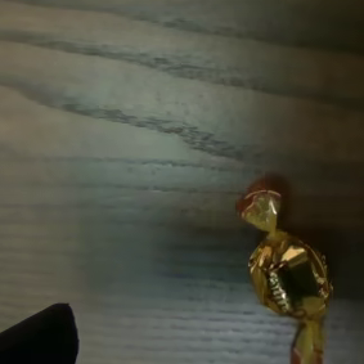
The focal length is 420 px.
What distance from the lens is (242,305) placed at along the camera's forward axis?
133mm

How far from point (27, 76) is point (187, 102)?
4.9cm

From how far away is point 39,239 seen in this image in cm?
14.6

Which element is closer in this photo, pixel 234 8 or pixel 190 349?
pixel 234 8

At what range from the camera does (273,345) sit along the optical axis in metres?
0.13

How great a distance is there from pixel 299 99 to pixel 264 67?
0.01 metres

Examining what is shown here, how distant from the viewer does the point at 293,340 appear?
13.0cm

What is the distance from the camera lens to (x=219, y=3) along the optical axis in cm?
11.8

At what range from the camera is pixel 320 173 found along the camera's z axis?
11.9cm

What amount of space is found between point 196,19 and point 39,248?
0.09 metres

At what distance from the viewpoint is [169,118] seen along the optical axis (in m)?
0.13

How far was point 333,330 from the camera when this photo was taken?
0.415ft

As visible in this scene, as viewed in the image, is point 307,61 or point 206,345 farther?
point 206,345

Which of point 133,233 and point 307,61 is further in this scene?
point 133,233

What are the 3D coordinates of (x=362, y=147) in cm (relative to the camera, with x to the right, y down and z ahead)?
(5.2, -1.0, 11.5)

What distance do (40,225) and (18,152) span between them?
24 mm

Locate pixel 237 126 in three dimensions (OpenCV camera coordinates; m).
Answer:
(0.017, -0.016, 0.123)

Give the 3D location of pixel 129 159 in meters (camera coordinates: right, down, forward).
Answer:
(-0.015, -0.007, 0.134)

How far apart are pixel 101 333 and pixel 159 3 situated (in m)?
0.11

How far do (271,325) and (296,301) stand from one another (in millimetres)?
21

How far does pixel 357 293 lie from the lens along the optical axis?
0.12m
